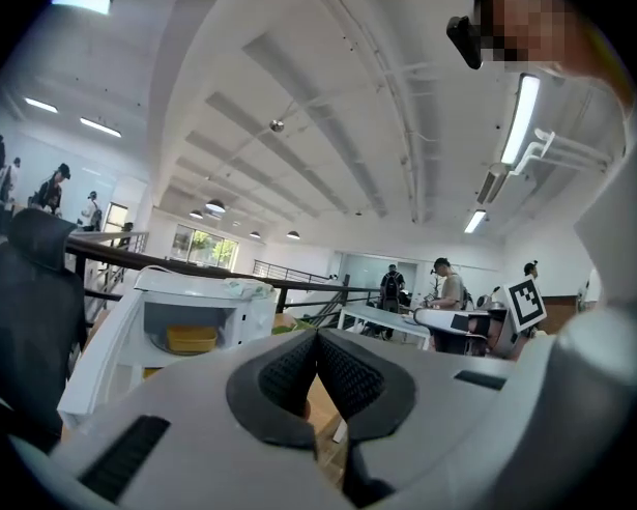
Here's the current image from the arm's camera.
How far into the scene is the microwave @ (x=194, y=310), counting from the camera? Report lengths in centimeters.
50.1 centimeters
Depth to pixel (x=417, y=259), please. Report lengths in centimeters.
470.5 centimeters
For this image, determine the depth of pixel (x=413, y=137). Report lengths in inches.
73.9 inches
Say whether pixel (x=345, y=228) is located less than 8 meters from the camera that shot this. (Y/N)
Y
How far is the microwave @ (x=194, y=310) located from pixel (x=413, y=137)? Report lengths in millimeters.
3153 millimeters
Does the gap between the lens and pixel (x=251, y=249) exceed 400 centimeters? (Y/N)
Y
